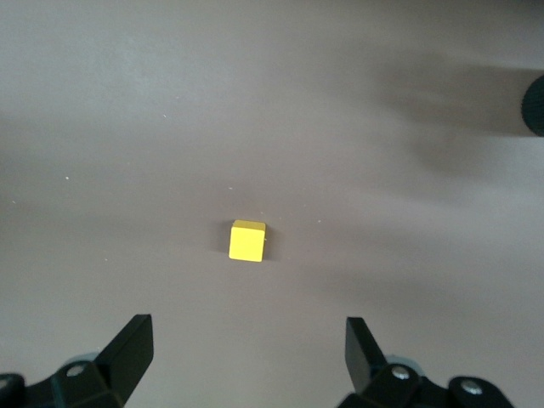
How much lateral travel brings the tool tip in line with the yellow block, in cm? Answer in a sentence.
I need to move sideways to line up with the yellow block, and the move is 2.6 cm left.
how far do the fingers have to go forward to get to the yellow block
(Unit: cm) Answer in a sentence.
Looking down the gripper's axis, the fingertips are behind the yellow block by 32.2 cm.
